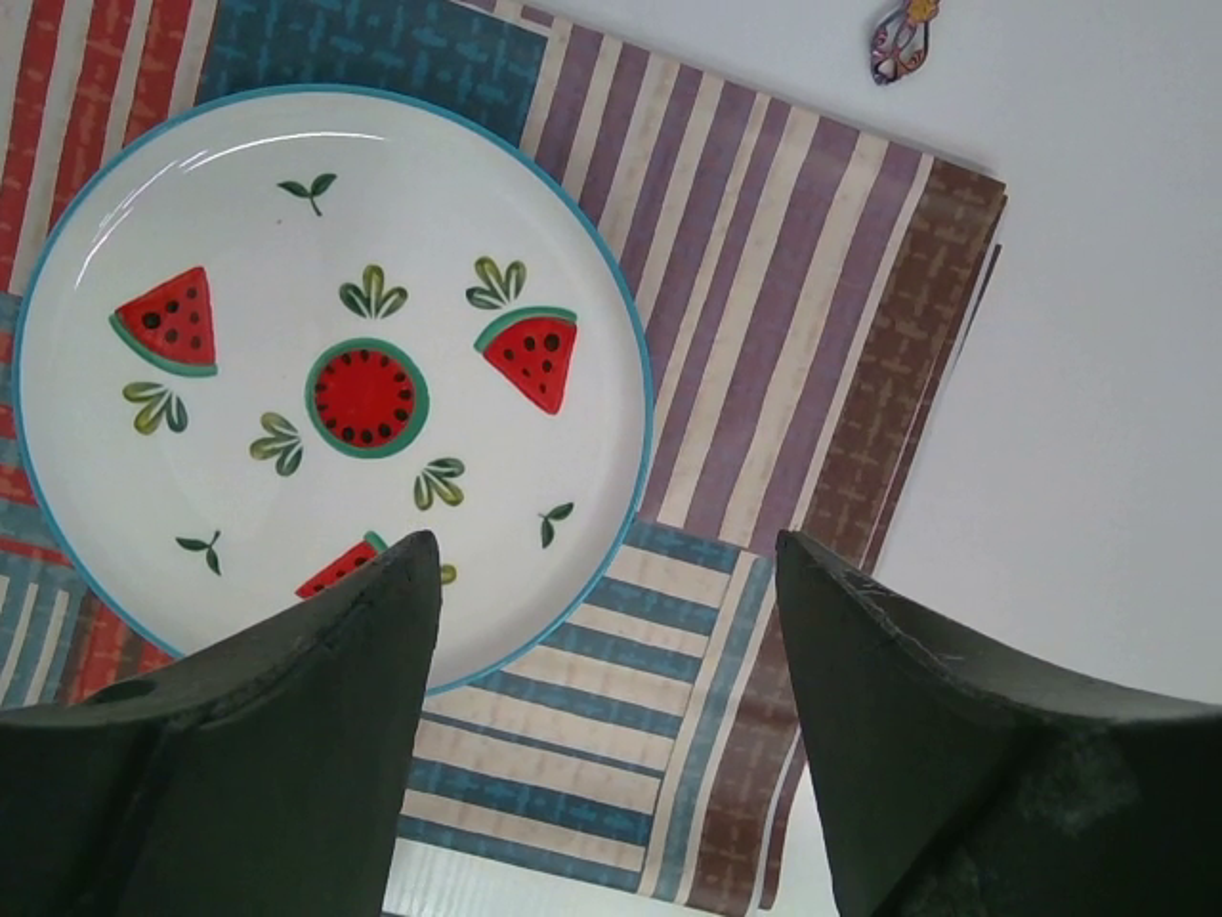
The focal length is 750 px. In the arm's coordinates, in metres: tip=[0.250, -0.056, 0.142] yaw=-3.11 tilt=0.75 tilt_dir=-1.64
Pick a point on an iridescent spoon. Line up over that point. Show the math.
Iridescent spoon: at (902, 37)
Spot straight below the gripper: (579, 469)
Offset right in the picture ≈ 0.118 m
Offset up in the picture ≈ 0.152 m
Picture right, in the arm's axes = (cos(yaw), sin(yaw)) = (cos(-3.11), sin(-3.11)) = (-1.000, -0.032)
Picture up, in the arm's axes = (-sin(yaw), cos(yaw)) = (0.032, -1.000)
Move = offset right × picture right + offset up × picture up = 0.118 × (-1.000, -0.032) + 0.152 × (0.032, -1.000) = (-0.113, -0.156) m
Goal = tip + move = (0.250, -0.056) + (-0.113, -0.156) = (0.137, -0.212) m
Distance to move = √((-0.113)² + (-0.156)²) = 0.193 m
Lined up already (within 0.02 m)? 0.193 ≥ 0.02, so no
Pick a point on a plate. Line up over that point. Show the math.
Plate: at (325, 329)
Spot straight below the gripper: (579, 469)
Offset right in the picture ≈ -0.086 m
Offset up in the picture ≈ 0.051 m
Picture right, in the arm's axes = (cos(yaw), sin(yaw)) = (cos(-3.11), sin(-3.11)) = (-1.000, -0.032)
Picture up, in the arm's axes = (-sin(yaw), cos(yaw)) = (0.032, -1.000)
Move = offset right × picture right + offset up × picture up = -0.086 × (-1.000, -0.032) + 0.051 × (0.032, -1.000) = (0.088, -0.048) m
Goal = tip + move = (0.250, -0.056) + (0.088, -0.048) = (0.338, -0.104) m
Distance to move = √(0.088² + (-0.048)²) = 0.100 m
Lined up already (within 0.02 m)? 0.100 ≥ 0.02, so no
